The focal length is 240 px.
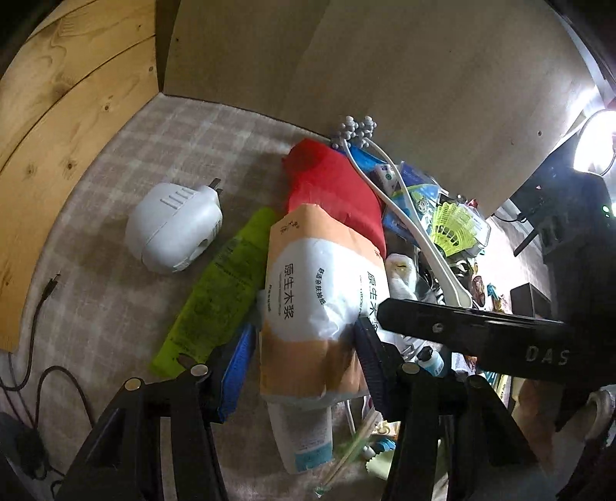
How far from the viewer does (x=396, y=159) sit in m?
0.279

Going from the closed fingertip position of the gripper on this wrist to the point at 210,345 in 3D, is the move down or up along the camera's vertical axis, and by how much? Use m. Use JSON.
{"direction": "down", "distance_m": 0.020}

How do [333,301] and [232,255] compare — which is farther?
[232,255]

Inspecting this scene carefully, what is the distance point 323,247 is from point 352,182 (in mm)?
121

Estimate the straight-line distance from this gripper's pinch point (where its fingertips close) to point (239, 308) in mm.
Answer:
46

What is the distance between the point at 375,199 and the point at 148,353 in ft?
0.768

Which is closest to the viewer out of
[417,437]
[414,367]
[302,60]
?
[417,437]

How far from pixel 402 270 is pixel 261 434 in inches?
6.50

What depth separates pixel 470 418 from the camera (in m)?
0.045

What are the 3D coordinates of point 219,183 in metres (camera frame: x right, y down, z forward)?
(-0.079, -0.071, 0.201)

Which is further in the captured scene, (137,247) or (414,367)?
(137,247)

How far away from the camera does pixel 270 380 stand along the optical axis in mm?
92

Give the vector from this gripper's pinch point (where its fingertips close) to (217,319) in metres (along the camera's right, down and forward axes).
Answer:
(-0.056, 0.004, 0.013)

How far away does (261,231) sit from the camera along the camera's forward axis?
166 mm

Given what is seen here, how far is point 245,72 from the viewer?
213mm

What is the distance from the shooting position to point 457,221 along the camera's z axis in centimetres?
21.5

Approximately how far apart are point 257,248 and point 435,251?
0.160 metres

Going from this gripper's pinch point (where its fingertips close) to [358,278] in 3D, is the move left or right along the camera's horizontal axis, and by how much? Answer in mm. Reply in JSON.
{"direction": "right", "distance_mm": 27}

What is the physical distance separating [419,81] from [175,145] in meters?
0.279

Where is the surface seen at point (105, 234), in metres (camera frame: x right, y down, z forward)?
(-0.171, -0.022, 0.149)

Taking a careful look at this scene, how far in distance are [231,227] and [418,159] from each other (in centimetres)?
25.1

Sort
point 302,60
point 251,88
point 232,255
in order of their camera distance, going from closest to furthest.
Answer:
point 232,255, point 302,60, point 251,88

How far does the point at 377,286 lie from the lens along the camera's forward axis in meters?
0.125

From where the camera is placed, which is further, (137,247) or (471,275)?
(471,275)

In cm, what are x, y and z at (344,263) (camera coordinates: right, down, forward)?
(1.9, 0.1, 11.4)

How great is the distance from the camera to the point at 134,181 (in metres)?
0.173

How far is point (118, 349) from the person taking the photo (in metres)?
0.127
